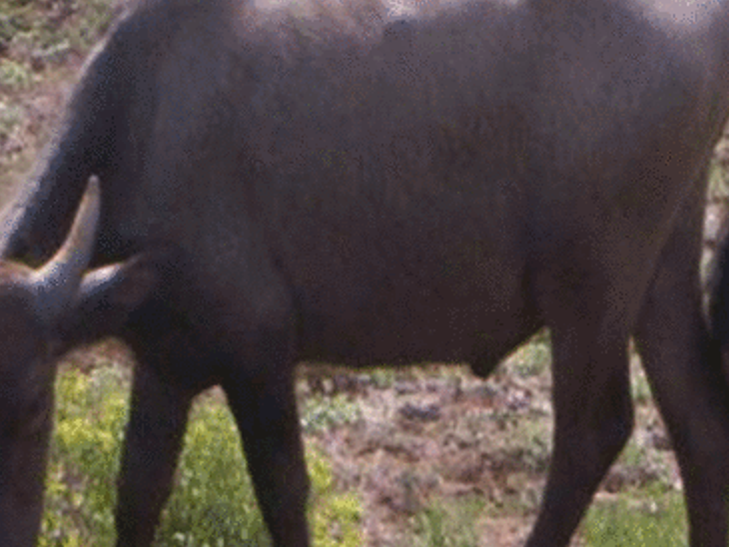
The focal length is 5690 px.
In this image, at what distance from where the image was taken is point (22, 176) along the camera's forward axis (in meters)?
14.9

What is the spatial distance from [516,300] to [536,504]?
431cm

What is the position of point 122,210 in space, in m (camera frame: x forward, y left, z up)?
(14.39, 0.61, 0.16)

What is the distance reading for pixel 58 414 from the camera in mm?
15203

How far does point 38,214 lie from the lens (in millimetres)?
14409

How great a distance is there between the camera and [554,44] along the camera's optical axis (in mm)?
14690

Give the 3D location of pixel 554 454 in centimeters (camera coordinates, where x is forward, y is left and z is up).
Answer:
(1518, -51, -48)

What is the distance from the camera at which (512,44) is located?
14.7m

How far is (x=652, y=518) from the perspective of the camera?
1865 centimetres

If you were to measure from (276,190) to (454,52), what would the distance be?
644 mm

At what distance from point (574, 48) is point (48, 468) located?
1741 mm

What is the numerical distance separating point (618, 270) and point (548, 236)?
0.20 metres

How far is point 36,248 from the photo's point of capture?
47.2ft

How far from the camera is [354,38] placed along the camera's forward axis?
48.0 ft

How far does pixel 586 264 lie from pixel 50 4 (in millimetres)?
14512

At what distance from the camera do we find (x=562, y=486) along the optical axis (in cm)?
1517

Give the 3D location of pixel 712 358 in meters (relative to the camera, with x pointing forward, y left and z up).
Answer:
(15.57, -0.95, -0.23)

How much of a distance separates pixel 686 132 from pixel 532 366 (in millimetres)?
6624
